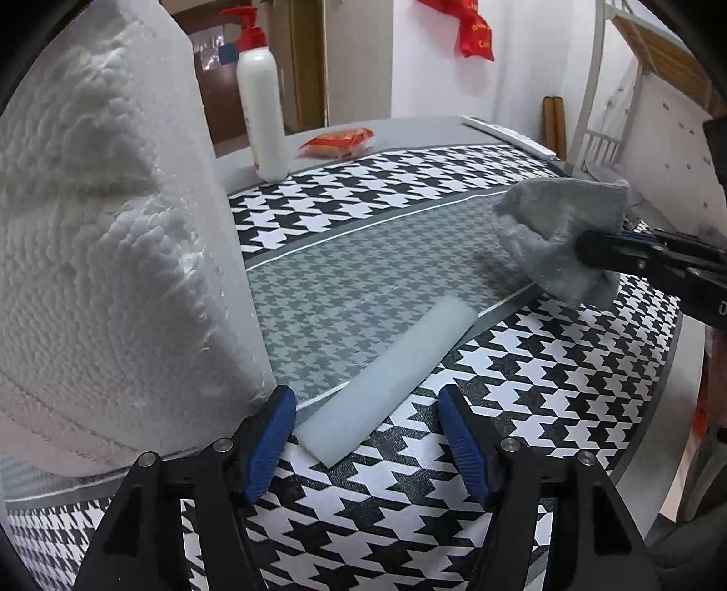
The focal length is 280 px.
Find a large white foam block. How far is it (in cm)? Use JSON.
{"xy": [344, 421], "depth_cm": 10.9}
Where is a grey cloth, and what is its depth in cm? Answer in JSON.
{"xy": [541, 216], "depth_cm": 12.8}
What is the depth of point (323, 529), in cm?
9.0
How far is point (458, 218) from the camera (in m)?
0.211
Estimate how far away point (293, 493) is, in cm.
9.9
